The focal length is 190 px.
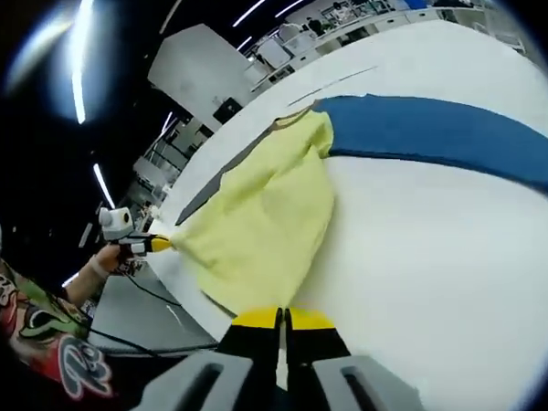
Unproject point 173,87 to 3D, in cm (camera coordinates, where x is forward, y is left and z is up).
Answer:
(252.8, 173.7, 206.1)

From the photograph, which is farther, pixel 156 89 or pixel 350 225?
pixel 156 89

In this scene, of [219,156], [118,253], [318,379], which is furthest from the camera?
[219,156]

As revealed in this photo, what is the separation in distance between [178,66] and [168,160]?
136.00 inches

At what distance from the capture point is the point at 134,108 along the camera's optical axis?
302.7cm

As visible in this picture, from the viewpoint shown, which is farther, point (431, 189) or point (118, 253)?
point (118, 253)

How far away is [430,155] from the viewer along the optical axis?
127 mm

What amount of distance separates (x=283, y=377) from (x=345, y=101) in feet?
1.262

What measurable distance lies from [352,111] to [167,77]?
11.545ft

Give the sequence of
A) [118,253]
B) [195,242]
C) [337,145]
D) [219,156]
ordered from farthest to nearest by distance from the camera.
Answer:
[219,156], [118,253], [195,242], [337,145]

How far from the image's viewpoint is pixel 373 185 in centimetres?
16.0

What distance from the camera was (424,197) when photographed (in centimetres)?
11.6

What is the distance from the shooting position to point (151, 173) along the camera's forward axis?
4.819 meters

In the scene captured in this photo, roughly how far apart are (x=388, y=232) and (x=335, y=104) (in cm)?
27.3

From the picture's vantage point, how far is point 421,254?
9.7 centimetres

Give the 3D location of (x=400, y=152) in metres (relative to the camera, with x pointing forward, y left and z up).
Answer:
(0.156, -0.124, 0.055)

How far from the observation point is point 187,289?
0.966 feet

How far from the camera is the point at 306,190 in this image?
0.602 ft

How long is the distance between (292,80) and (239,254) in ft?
2.849

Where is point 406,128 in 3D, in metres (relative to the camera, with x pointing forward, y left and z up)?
(0.163, -0.144, 0.088)

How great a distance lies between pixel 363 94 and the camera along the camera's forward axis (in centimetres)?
27.1

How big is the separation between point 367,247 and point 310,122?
0.238 m

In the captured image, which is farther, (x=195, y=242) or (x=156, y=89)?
(x=156, y=89)
